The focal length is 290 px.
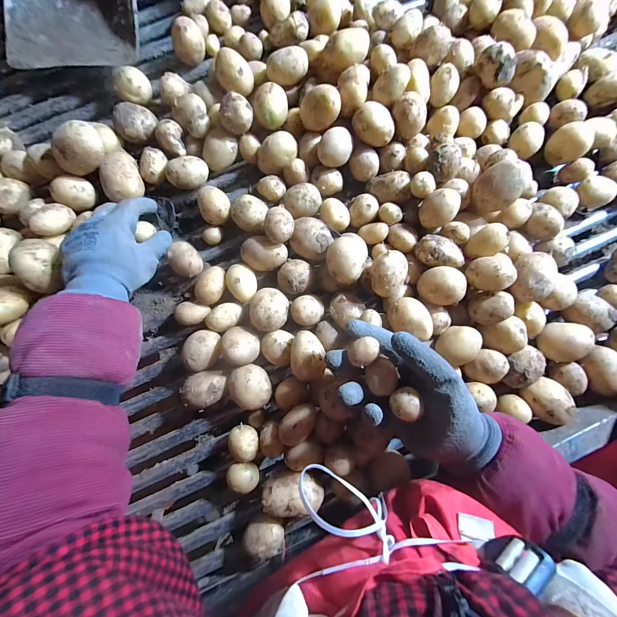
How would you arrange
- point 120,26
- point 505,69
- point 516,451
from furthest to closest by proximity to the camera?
point 120,26 > point 505,69 > point 516,451

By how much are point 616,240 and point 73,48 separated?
0.850 meters

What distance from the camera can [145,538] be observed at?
0.224m

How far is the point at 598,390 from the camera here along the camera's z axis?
35.5 centimetres

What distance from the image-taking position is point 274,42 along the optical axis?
1.417 ft

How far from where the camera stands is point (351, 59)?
1.224 ft

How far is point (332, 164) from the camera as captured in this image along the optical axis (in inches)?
14.98

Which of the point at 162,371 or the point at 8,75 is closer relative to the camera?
the point at 162,371

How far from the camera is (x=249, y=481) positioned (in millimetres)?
339

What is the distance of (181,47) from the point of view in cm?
41.2

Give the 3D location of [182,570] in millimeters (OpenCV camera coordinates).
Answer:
(-99, 205, 226)

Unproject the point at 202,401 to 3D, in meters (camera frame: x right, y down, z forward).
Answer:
(-0.127, 0.112, 0.345)

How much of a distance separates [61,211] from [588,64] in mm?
760

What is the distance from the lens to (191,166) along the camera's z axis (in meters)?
0.383

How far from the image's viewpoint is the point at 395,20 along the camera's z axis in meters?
0.395

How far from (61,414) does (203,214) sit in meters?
0.266

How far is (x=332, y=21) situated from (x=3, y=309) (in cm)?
57.5

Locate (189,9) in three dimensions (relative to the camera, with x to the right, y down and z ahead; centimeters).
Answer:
(-18.0, -45.3, 43.7)

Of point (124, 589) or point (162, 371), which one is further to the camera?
point (162, 371)

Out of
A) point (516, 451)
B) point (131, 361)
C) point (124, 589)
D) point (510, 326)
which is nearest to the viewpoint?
point (124, 589)

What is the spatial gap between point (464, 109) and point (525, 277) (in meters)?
0.257

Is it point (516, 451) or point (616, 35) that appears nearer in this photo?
point (516, 451)

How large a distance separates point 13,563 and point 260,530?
0.220 meters
